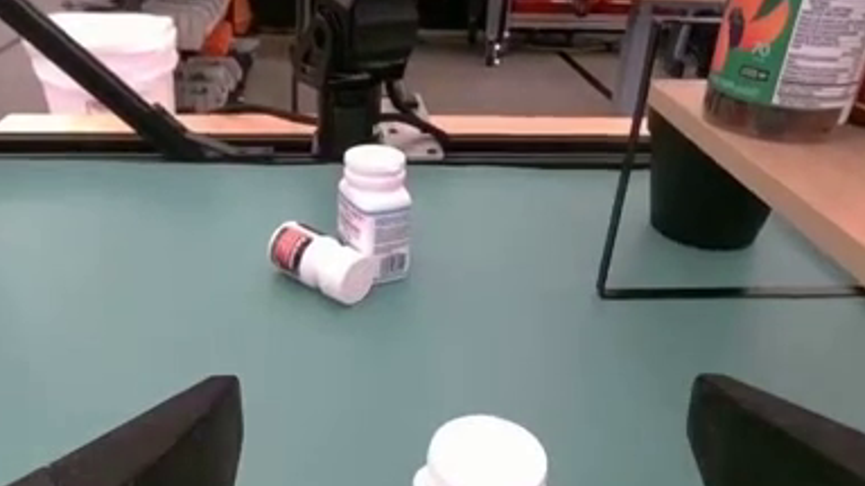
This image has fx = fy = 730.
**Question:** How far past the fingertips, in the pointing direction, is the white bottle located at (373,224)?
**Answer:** Around 13.7 in forward.

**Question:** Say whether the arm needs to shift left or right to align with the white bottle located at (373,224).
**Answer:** It's left for the white bottle located at (373,224).

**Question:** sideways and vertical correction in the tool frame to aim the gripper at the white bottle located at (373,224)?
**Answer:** It's 0.9 in left and 3.0 in down in the gripper's frame.

